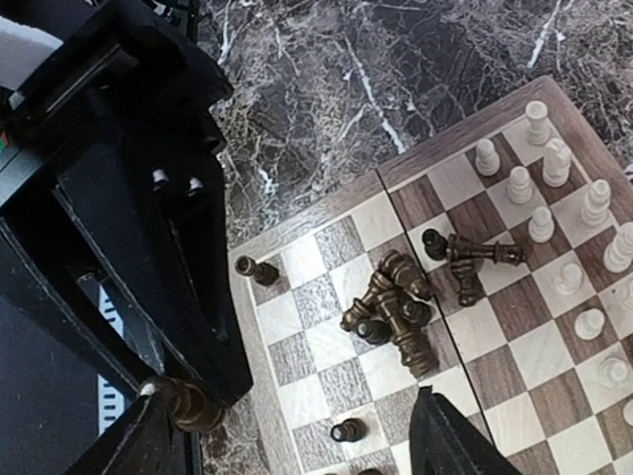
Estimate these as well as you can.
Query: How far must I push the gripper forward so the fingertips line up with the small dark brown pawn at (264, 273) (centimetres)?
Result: Looks like 19.6 cm.
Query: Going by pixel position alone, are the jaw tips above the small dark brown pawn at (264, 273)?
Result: No.
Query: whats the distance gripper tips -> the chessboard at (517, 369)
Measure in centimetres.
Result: It measures 18.6 cm.
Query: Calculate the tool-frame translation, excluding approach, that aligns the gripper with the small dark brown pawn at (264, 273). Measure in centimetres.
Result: Go 1.8 cm left and 10.1 cm down.
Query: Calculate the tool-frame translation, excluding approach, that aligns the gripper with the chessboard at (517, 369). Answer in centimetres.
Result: Move the gripper 12.7 cm right and 9.8 cm down.
